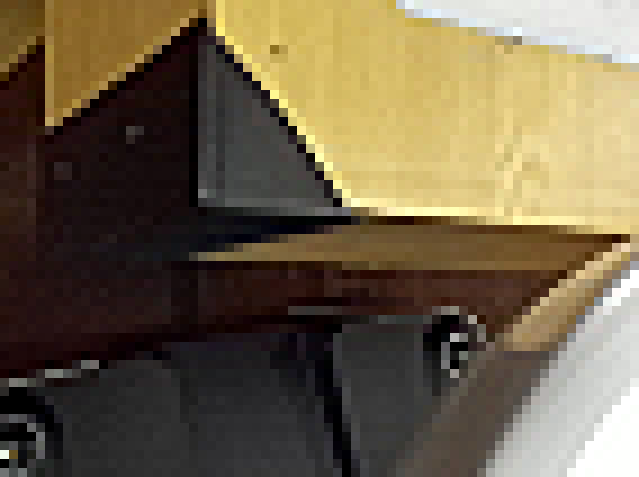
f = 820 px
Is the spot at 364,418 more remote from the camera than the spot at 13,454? yes
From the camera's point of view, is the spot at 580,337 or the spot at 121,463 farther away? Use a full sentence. Of the two, the spot at 121,463 and the spot at 580,337, the farther is the spot at 121,463.
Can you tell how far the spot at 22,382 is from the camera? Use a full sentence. The range from the camera to the spot at 22,382 is 69.4 cm.
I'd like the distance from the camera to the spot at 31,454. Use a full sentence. From the lens, the spot at 31,454 is about 67.7 cm away.
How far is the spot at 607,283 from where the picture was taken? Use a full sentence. Seen from the camera, the spot at 607,283 lies at a depth of 13.2 cm.
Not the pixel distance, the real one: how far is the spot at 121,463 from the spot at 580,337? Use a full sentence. The straight-line distance between the spot at 121,463 and the spot at 580,337 is 67.1 cm.
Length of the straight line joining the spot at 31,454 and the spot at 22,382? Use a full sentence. The actual distance between the spot at 31,454 and the spot at 22,382 is close to 6.5 cm.
